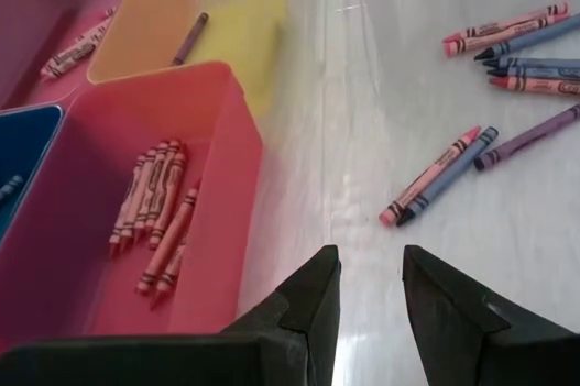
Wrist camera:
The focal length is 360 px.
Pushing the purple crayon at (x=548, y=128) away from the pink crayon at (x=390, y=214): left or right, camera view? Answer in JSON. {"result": "right"}
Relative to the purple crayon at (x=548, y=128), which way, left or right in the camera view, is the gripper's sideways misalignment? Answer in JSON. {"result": "left"}
